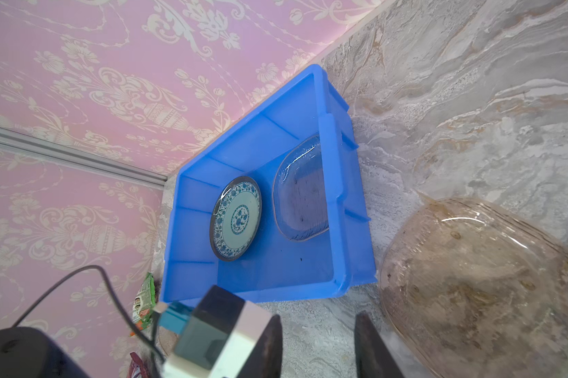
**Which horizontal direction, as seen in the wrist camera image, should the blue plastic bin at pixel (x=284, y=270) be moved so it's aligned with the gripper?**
right

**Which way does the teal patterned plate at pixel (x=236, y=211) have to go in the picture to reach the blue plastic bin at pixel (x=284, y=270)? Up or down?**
down

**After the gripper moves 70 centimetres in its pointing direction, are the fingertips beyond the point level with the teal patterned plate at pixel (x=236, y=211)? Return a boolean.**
true

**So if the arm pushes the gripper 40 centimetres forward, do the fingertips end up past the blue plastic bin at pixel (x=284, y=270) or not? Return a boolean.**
true

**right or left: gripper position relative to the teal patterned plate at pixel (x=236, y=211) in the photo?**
right

